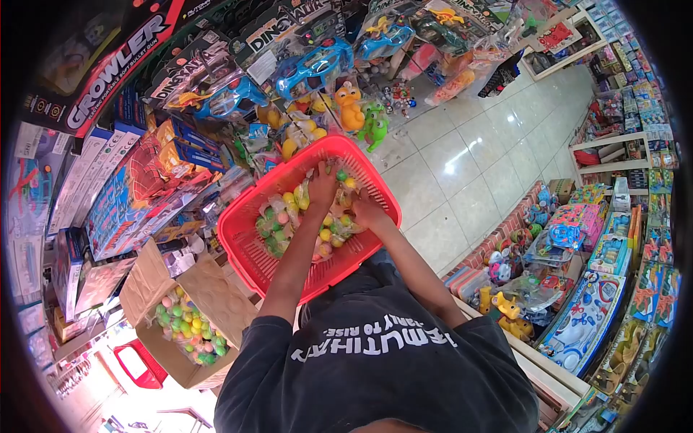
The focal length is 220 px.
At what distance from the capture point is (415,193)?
140.7cm

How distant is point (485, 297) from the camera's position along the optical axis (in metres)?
1.091

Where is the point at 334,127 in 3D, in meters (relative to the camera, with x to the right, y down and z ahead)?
(-0.046, -0.310, 0.725)

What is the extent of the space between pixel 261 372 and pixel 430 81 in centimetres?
176.2

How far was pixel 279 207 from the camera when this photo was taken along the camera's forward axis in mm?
627

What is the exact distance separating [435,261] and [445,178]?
59.5cm

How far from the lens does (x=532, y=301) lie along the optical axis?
0.720 m

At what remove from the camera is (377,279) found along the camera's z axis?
509 mm

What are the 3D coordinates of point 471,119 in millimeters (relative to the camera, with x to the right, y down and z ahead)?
(1012, -799, 1486)

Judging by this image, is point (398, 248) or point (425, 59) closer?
point (398, 248)

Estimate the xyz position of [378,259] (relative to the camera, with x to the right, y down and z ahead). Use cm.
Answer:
(9.1, 12.2, 63.4)

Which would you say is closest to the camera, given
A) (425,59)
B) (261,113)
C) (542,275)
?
(261,113)

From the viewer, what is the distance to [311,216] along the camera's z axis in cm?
52.6

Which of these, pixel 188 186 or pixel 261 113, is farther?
pixel 261 113

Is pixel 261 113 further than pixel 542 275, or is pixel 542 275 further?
pixel 542 275

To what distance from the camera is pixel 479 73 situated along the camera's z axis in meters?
0.785

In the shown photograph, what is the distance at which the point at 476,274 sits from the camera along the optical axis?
47.61 inches

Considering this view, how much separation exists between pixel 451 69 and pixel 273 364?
1406 mm

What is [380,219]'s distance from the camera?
487 millimetres

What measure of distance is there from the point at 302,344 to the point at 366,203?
35.3 centimetres

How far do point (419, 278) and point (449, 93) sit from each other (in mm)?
965

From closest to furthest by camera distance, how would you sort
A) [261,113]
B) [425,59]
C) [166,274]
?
[166,274]
[261,113]
[425,59]

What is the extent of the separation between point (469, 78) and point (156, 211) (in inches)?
50.69
